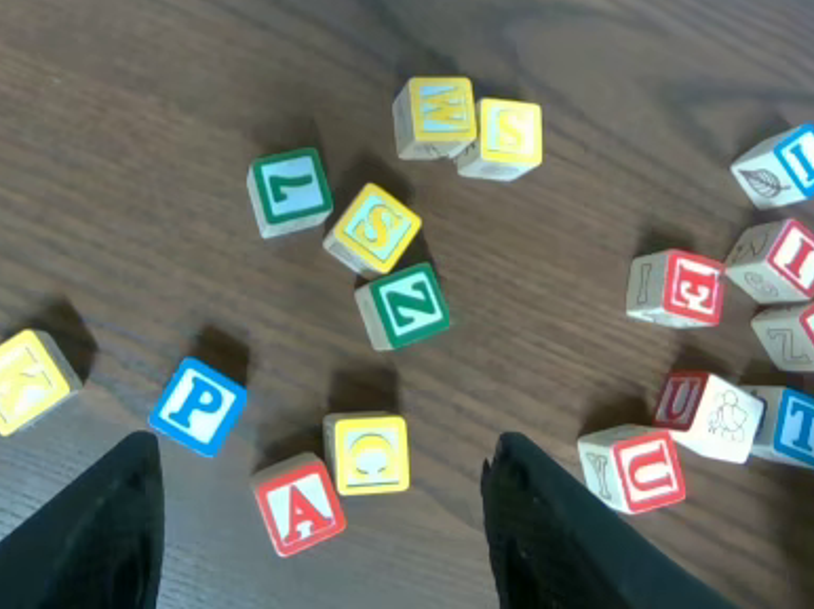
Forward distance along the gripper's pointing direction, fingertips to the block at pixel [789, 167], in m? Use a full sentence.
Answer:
Ignoring sideways offset, the block at pixel [789, 167] is ahead of the fingertips along the tool axis by 0.247 m.
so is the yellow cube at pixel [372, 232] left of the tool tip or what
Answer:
no
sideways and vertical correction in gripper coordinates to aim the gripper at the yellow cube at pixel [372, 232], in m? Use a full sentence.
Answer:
Move the gripper 0.023 m to the right and 0.060 m down.
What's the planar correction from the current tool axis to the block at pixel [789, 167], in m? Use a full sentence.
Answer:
Move the gripper 0.234 m to the right and 0.048 m down.
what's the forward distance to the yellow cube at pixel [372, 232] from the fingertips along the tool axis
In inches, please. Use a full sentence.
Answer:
The yellow cube at pixel [372, 232] lies ahead of the gripper tips, along the gripper axis, by 7.7 in.
